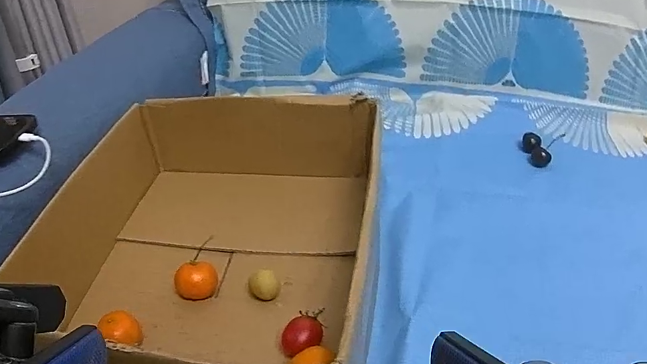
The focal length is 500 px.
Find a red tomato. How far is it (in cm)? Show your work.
Location: (305, 329)
Endpoints: (281, 342), (320, 323)
Span in pixels = sqrt((320 - 281)^2 + (342 - 323)^2) = 43 px
Physical span ≈ 3.4 cm
Distance = focal length * physical span / span in pixels = 500 * 3.4 / 43 = 39.5 cm
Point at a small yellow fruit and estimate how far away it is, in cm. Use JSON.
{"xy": [264, 284], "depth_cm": 44.4}
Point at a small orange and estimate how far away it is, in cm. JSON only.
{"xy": [119, 326], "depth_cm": 40.2}
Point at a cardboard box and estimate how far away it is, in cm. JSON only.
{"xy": [253, 181], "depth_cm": 59.4}
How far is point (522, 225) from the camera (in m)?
0.503
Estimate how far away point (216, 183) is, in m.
0.599
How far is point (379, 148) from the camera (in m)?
0.436
